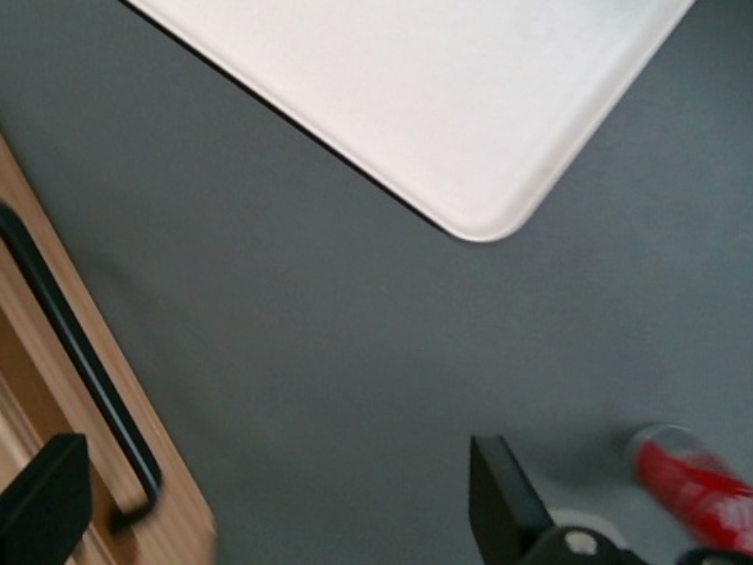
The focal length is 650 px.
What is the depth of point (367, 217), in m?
0.424
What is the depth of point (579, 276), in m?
0.444
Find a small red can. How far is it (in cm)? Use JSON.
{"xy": [720, 510], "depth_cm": 39.1}
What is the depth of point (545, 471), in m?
0.477
